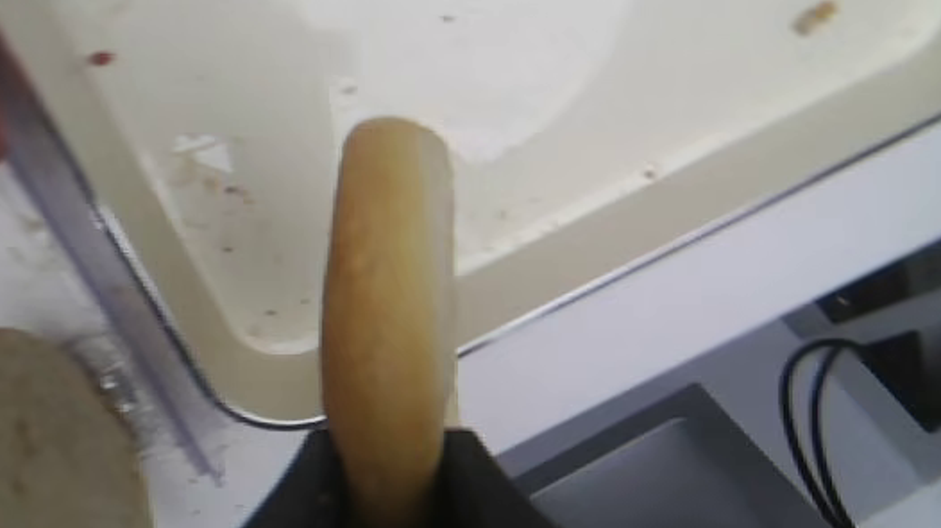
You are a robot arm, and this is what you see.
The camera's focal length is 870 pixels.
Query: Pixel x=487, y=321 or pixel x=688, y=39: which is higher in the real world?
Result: Pixel x=487, y=321.
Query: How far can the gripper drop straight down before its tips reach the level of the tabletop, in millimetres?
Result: Roughly 131 millimeters.
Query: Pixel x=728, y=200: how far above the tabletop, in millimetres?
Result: Roughly 21 millimeters.
